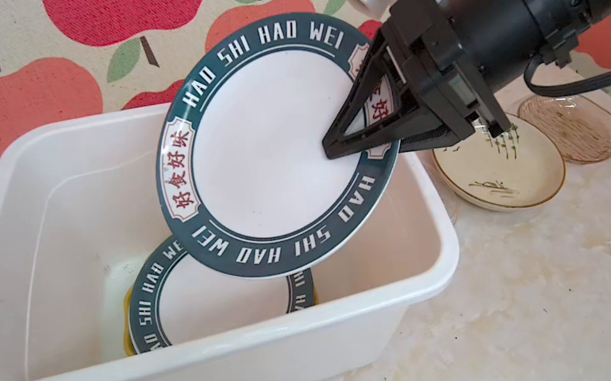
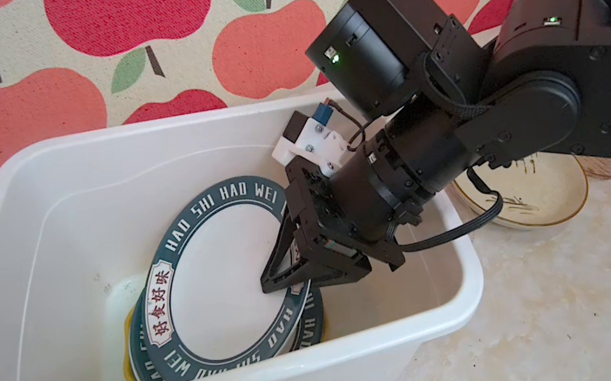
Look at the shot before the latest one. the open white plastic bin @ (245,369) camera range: 31.9 cm
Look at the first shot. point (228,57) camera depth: 32.0 cm
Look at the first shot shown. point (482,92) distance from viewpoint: 22.3 cm
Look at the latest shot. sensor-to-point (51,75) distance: 52.8 cm
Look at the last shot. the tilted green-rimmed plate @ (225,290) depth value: 39.3 cm
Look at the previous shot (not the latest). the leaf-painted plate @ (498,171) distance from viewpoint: 60.0 cm
